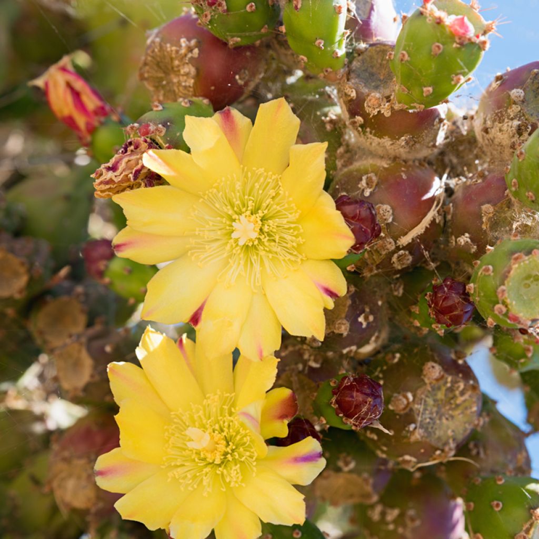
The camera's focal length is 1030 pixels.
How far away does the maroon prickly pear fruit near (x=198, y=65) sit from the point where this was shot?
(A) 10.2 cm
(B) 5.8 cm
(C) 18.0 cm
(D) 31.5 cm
D
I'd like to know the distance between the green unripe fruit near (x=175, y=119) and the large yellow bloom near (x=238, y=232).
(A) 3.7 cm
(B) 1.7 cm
A
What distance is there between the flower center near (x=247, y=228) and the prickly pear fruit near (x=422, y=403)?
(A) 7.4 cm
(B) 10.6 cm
A
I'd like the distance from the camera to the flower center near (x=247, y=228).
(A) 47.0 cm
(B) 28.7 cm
B
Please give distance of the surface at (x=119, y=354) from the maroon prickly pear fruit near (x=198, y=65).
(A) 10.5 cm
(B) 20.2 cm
A
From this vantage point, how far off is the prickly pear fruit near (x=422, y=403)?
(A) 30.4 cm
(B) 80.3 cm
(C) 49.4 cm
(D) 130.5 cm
A
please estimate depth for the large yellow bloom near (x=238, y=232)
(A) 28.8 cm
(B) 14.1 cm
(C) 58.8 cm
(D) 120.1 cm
A
